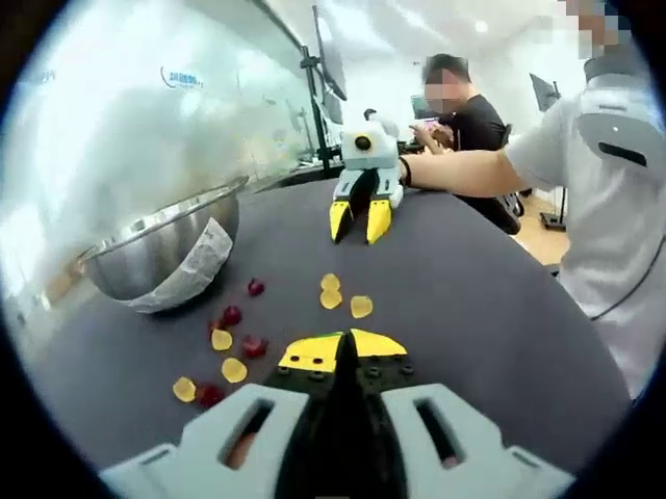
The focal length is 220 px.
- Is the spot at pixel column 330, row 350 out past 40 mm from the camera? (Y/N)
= Y
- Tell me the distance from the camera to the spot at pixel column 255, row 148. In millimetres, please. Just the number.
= 1099
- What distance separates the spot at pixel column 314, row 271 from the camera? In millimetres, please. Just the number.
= 210
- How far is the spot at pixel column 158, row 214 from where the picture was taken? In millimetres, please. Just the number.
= 230
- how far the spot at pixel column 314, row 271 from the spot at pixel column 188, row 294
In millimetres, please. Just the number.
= 121
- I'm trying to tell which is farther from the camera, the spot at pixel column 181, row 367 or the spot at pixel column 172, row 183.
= spot at pixel column 172, row 183
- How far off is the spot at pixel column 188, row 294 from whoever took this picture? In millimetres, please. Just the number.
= 153
